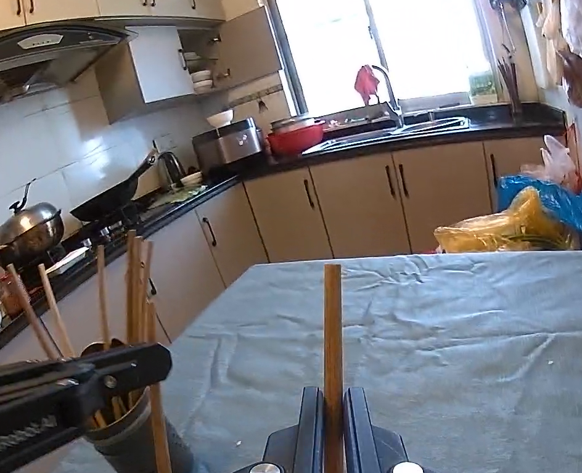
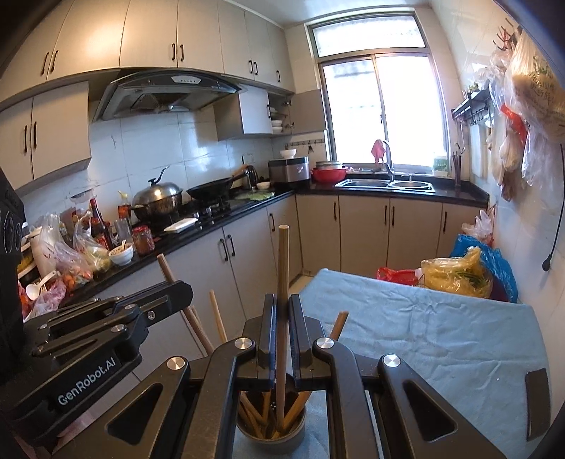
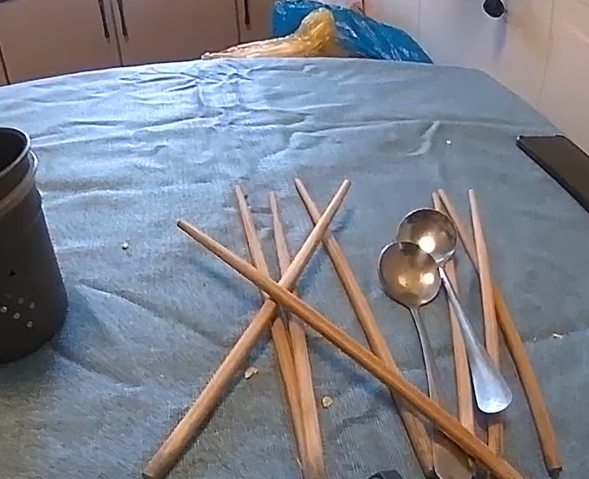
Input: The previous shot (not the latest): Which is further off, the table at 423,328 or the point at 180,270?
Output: point at 180,270
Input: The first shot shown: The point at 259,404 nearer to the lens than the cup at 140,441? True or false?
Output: False.
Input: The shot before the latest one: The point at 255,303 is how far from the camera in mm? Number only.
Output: 1439
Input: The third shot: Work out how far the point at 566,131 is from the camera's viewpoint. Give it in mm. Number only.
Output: 673
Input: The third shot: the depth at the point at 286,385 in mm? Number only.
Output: 229
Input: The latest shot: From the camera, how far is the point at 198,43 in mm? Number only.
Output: 1496
